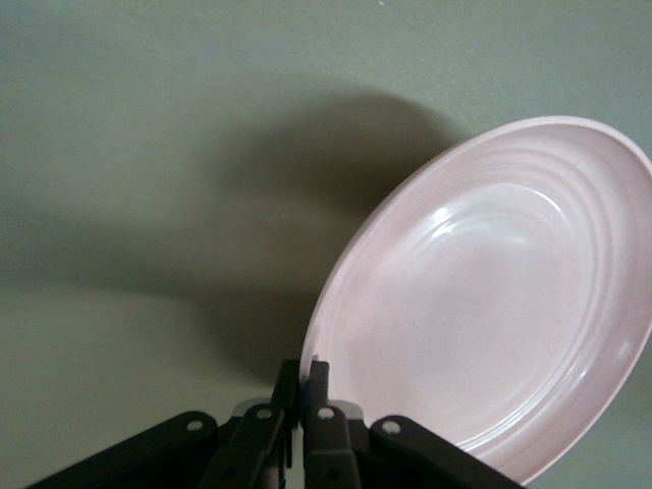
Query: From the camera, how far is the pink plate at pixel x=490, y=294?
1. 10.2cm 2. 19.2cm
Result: 2
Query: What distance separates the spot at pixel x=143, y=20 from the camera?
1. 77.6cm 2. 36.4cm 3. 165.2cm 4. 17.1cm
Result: 4
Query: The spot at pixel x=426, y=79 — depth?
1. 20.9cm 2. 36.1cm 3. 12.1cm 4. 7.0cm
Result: 1
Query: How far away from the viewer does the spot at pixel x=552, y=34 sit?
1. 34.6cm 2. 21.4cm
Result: 2
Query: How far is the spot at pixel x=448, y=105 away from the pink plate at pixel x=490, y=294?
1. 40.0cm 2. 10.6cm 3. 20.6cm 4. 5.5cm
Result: 2
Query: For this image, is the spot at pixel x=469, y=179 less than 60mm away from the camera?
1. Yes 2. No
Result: 2
